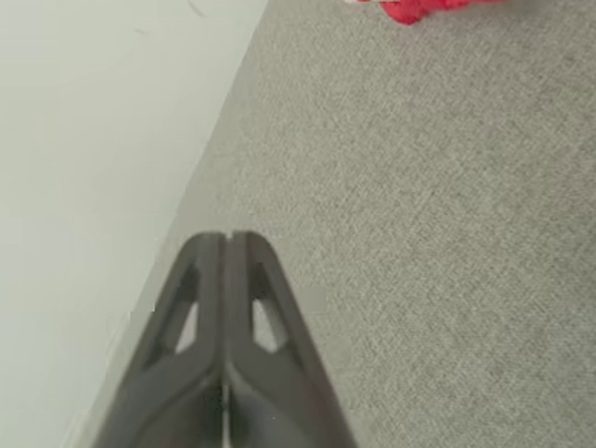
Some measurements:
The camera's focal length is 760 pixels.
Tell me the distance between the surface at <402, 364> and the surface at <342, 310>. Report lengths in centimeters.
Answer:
3.5cm.
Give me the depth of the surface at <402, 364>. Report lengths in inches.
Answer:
8.6in.
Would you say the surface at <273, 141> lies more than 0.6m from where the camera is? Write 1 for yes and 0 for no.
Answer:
0
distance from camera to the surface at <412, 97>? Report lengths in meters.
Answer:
0.240m.
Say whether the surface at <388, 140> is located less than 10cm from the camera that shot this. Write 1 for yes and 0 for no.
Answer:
0
